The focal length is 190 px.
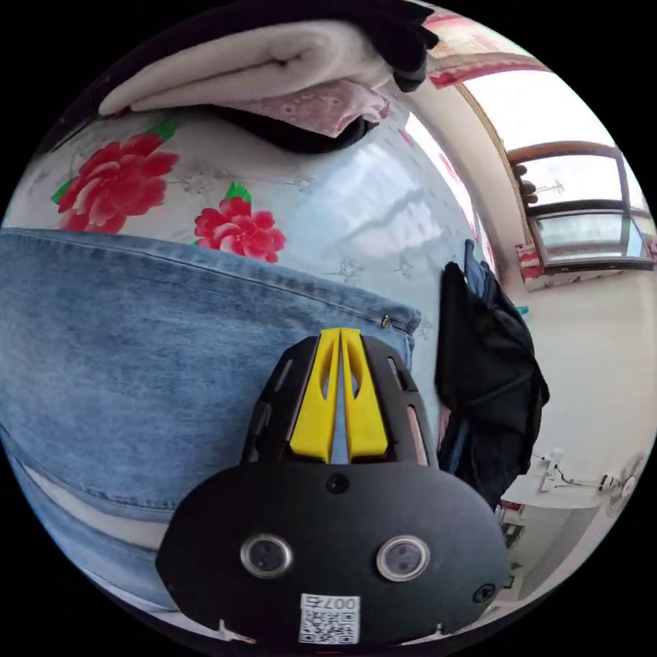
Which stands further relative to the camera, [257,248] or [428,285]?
[428,285]

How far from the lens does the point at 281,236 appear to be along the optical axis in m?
0.172

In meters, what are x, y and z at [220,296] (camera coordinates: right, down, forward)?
(-0.085, -0.030, 0.134)

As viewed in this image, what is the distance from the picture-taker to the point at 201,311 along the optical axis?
0.126m

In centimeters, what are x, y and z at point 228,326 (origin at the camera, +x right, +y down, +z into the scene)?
(-7.8, -0.7, 13.8)

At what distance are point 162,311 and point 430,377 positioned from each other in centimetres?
41.1

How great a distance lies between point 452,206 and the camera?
21.40 inches

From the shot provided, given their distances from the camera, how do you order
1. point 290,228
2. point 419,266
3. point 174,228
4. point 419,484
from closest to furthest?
point 419,484, point 174,228, point 290,228, point 419,266

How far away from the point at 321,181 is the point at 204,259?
178mm

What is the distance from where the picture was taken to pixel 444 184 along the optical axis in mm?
527

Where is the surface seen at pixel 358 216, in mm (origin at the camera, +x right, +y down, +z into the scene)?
(39, -163, 235)

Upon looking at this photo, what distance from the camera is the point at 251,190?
15.1 cm

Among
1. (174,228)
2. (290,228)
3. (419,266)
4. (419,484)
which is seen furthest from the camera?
(419,266)

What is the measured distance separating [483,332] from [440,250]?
0.252 m

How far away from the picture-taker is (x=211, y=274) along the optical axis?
5.08 inches

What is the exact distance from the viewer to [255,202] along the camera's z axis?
154 mm

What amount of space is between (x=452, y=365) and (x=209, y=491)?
18.21 inches

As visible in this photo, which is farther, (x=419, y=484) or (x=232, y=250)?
(x=232, y=250)

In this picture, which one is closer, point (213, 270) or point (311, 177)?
point (213, 270)

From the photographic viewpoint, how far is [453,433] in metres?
0.357

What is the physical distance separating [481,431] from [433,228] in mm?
514

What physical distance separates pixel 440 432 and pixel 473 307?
1.064ft

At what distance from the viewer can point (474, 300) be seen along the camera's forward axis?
1.387 ft
